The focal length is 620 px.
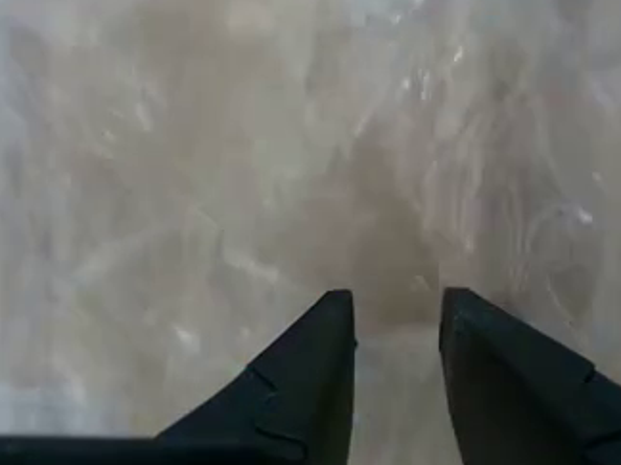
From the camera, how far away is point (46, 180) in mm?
146

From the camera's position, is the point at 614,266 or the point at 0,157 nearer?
the point at 614,266

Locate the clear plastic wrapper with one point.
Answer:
(280,113)

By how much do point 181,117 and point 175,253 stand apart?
1.18 inches

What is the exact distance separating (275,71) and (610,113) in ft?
0.217

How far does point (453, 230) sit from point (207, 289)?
0.054 m

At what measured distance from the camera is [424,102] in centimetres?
12.1

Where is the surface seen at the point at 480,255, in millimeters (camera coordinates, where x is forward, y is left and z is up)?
(120, -33, -4)

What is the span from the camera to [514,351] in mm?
79

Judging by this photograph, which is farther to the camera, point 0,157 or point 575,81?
point 0,157

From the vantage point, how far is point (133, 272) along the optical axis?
0.464 feet

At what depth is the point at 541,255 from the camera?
0.384 feet

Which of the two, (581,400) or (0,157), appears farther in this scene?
(0,157)

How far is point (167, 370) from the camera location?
0.140m

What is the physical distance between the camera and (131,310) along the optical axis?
0.466 ft

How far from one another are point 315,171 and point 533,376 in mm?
68

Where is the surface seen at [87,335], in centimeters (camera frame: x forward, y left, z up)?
(14.6, 5.2, -2.4)

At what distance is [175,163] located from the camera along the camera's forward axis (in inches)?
5.39
